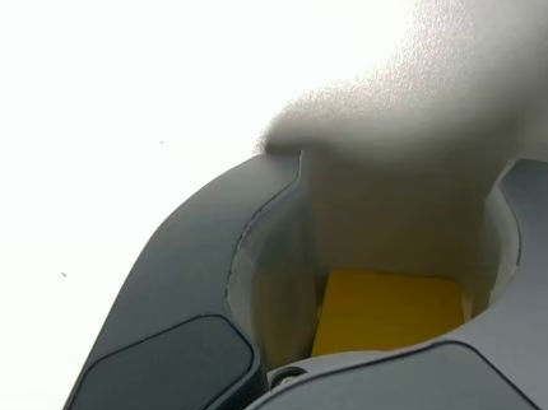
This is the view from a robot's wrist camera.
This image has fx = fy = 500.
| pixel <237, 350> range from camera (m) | 0.072 |
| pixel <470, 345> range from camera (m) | 0.062 |
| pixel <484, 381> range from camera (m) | 0.058 |
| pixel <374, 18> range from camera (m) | 0.114 |
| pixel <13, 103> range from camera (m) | 0.149 |
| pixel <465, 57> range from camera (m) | 0.114 |
